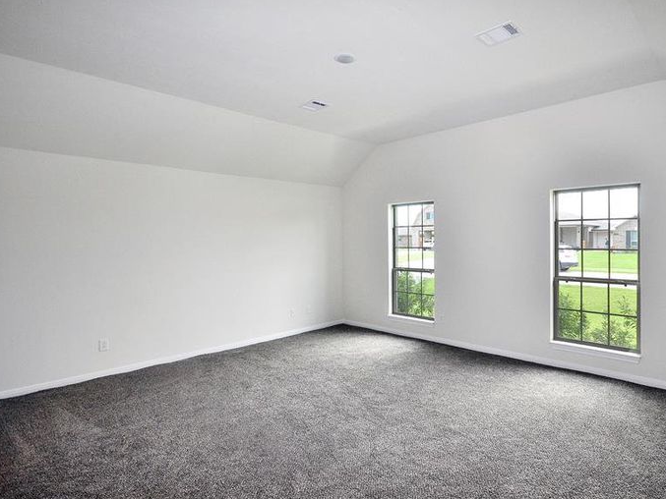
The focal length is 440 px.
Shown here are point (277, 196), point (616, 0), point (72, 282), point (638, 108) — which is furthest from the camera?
point (277, 196)

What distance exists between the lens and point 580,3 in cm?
237

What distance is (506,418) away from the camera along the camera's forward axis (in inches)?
135

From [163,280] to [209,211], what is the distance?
1.01m

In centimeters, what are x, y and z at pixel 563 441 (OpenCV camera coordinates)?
(165, 137, 302)

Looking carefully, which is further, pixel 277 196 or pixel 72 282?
pixel 277 196

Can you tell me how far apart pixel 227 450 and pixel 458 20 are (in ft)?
10.7

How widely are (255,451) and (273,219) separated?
12.3 feet

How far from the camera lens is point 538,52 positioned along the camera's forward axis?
10.1 feet

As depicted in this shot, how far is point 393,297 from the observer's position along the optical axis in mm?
6540

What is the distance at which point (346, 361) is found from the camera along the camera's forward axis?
16.8 feet

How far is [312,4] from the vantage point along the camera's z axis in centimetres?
248

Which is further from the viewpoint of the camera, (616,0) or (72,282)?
(72,282)

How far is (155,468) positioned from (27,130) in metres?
3.20

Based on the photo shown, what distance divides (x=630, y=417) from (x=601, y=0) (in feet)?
10.0

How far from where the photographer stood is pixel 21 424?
3730mm

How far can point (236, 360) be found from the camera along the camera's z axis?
5348mm

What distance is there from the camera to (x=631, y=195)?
4.10 meters

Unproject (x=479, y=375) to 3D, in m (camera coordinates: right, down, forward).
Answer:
(1.53, 1.31, 4.45)

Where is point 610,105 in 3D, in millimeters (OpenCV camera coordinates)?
(2754, -1430, 4073)

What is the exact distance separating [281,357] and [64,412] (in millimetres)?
2197

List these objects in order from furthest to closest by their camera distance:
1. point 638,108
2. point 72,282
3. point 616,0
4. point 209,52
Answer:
point 72,282
point 638,108
point 209,52
point 616,0

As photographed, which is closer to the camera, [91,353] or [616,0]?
[616,0]
